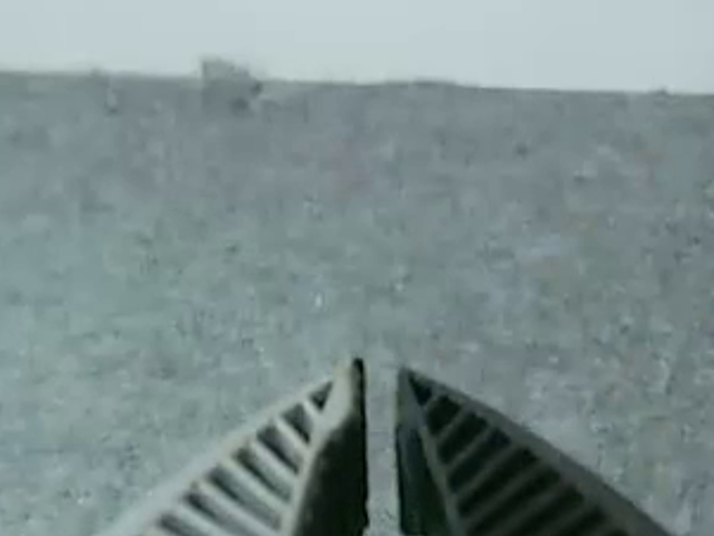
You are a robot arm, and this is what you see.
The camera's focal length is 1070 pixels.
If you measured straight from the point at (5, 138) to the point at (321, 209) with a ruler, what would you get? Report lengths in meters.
0.162 m
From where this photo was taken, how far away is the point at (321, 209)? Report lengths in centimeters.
44.3 cm
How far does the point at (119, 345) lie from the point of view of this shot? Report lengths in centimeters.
39.5 cm
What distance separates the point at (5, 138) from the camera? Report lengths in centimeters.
50.8 cm
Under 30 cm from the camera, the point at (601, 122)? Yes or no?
no
